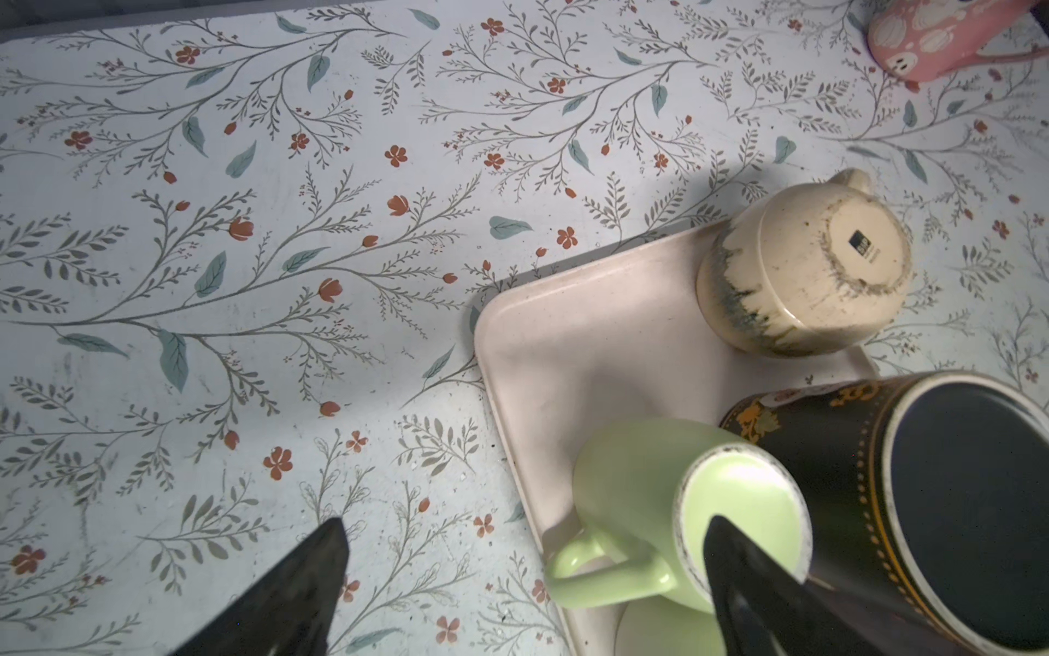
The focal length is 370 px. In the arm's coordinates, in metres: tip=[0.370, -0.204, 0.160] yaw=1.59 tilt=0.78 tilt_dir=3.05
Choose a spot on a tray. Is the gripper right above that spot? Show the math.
Tray: pixel (567, 352)
Spot straight below the gripper: (498, 484)
Gap right in the image: about 0.046 m
Gap up in the image: about 0.080 m
Image right, in the arm's axes = (cos(yaw), sin(yaw)) = (cos(1.59), sin(1.59)) = (-0.019, 1.000)
Image up, in the arm's axes = (-sin(yaw), cos(yaw)) = (-1.000, -0.019)
Move = gap right * image right + gap up * image up = 0.046 * (-0.019, 1.000) + 0.080 * (-1.000, -0.019) = (-0.081, 0.044) m
Goal = tip + move = (0.370, -0.204) + (-0.081, 0.044) = (0.289, -0.160) m
Length of the move = sqrt((-0.081)^2 + 0.044^2) = 0.092 m
Lined up (within 0.02 m)? 0.092 >= 0.02, so no
